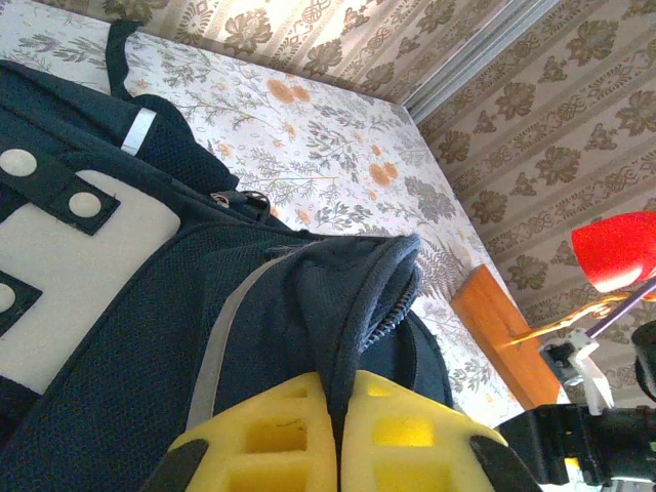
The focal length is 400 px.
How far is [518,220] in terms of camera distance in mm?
731

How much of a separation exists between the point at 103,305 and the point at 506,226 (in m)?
0.713

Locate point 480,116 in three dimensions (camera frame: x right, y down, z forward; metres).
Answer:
(0.283, -0.248, 0.757)

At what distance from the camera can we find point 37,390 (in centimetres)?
15.2

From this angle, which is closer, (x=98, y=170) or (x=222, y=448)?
(x=222, y=448)

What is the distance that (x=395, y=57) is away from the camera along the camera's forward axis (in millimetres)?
681

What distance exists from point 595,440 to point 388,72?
61.7 cm

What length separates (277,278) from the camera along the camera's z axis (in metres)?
0.125

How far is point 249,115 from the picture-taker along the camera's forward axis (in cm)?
46.4

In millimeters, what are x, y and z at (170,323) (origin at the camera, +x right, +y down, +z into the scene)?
(-74, 35, 184)

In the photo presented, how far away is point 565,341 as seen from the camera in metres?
0.395

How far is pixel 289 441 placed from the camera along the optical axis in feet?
0.235

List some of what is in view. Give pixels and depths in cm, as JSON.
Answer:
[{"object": "student bag", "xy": [247, 309], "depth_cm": 12.8}]

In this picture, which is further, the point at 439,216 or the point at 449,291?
the point at 439,216

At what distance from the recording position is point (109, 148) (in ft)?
0.752

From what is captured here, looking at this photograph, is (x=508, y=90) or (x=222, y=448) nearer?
(x=222, y=448)

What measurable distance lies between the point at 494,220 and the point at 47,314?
0.738m

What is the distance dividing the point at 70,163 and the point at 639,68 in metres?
0.739
